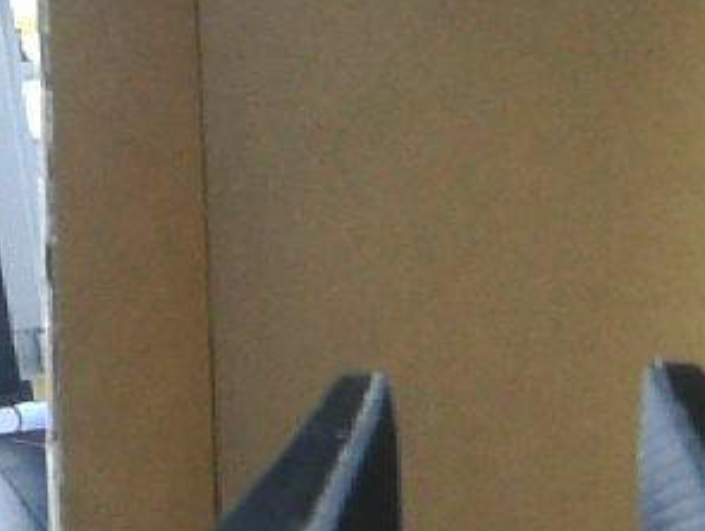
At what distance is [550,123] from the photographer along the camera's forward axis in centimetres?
27.4

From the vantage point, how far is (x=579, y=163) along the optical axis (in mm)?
277

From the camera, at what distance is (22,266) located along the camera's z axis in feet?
7.119

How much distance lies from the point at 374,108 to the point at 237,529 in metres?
0.191

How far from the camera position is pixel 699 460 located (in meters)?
0.094

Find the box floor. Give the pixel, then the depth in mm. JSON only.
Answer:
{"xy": [562, 39], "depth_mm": 269}

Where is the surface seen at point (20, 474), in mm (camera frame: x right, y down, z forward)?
(-536, 337, 2090)

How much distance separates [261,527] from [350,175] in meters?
0.191

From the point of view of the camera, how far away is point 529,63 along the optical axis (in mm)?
270

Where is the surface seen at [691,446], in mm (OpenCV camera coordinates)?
(28, 15, 97)

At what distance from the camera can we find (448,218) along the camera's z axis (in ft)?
0.920

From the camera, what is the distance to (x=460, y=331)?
11.34 inches

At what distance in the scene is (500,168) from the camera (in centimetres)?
27.7
